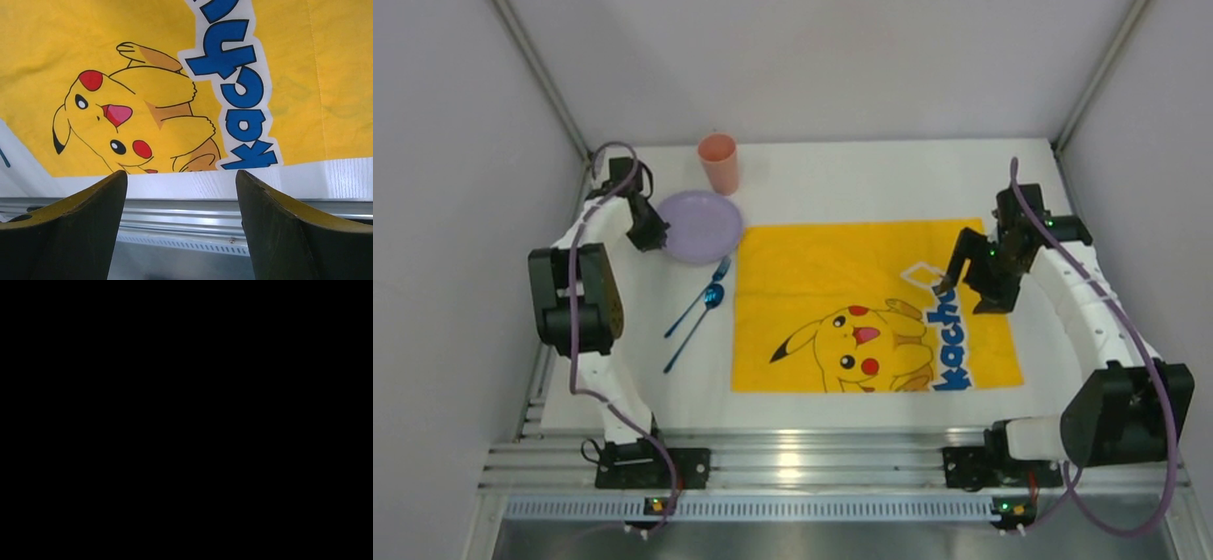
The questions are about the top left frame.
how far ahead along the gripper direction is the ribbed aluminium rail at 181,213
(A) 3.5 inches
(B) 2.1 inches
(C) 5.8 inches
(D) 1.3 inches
(A)
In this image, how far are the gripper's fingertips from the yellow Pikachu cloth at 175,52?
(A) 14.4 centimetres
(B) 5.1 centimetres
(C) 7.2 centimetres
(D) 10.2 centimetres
(A)
